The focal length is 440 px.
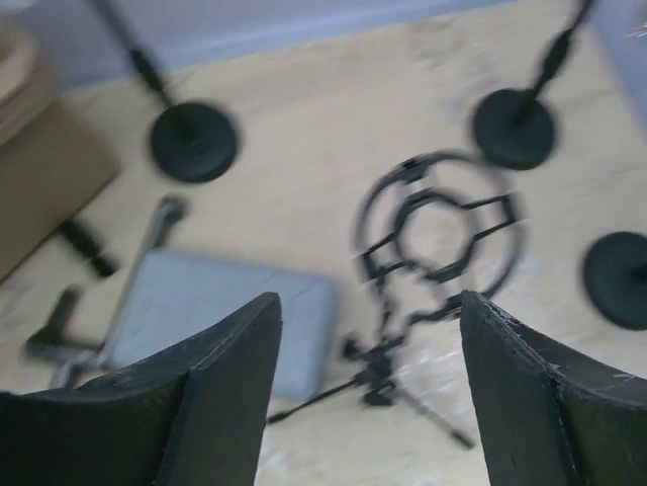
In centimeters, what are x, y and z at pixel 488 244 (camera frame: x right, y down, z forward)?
(18.6, 0.2, 47.5)

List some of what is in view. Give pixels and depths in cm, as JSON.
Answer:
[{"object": "tripod shock mount", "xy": [437, 271], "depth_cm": 24.9}]

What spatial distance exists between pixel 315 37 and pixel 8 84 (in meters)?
0.360

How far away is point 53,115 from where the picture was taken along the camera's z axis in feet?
1.369

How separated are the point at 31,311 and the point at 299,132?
349mm

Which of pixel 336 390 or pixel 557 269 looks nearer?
pixel 336 390

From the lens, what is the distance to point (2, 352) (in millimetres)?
480

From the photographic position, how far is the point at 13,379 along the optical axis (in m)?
0.470

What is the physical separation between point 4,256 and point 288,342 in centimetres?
30.7

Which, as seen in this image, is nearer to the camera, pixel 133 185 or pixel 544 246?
pixel 544 246

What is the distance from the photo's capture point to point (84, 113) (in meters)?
0.574

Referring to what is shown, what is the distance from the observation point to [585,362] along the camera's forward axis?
0.262 ft

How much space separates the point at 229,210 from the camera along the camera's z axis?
514mm

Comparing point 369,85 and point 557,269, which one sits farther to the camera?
point 369,85

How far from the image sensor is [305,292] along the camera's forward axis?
1.397 ft

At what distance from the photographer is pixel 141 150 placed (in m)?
0.550

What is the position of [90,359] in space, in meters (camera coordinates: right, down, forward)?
(-0.222, 0.113, 0.445)

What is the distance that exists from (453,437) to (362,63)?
1.505ft
